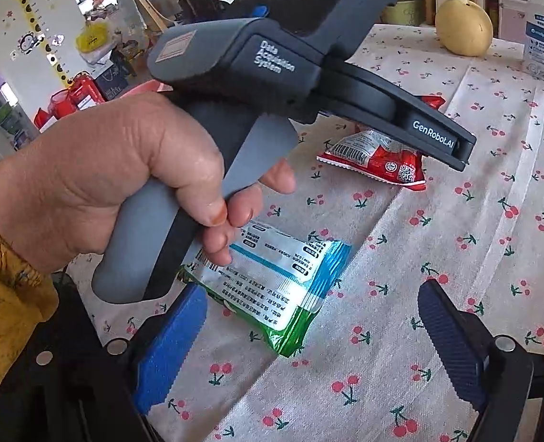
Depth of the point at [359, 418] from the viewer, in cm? 12.1 cm
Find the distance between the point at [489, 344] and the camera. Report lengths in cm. 6.3 cm
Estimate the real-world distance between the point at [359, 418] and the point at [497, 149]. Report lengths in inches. 8.6 in
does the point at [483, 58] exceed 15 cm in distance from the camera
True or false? True
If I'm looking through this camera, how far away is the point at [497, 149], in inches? 7.1 in
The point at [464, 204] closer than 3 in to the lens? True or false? False
